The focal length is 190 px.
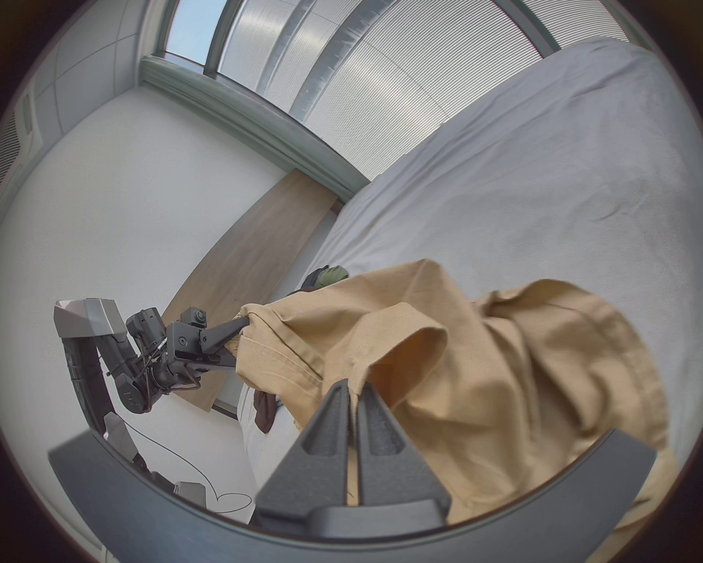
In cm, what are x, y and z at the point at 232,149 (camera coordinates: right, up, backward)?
(-86.0, 95.9, -106.5)

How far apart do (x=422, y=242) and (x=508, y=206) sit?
149mm

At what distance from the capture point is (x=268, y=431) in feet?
1.132

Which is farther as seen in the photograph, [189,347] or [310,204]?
[310,204]

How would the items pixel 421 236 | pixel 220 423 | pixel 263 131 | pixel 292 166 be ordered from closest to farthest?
1. pixel 421 236
2. pixel 220 423
3. pixel 263 131
4. pixel 292 166

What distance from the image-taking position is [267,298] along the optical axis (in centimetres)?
90.1

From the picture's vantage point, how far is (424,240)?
1.025 ft

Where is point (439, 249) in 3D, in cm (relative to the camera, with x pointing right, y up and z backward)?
(13.4, 4.8, -26.8)

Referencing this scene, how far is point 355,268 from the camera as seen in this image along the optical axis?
0.486m

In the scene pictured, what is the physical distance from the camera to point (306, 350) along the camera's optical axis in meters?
0.170

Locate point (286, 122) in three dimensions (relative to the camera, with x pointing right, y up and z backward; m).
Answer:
(-0.411, 1.014, -0.960)

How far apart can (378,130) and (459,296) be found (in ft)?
4.064

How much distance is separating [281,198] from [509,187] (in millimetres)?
1191

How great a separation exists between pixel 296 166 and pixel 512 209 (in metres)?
1.386

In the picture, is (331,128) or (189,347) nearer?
(189,347)

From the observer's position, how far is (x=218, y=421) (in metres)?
0.625

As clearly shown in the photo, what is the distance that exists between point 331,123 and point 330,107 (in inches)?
4.19

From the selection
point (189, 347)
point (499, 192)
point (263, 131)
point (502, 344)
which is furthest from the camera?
point (263, 131)

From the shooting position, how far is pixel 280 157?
1.164 meters

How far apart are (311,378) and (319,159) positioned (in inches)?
51.83

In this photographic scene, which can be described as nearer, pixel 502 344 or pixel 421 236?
pixel 502 344

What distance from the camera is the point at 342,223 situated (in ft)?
3.300

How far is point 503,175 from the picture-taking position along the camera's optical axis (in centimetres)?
22.1
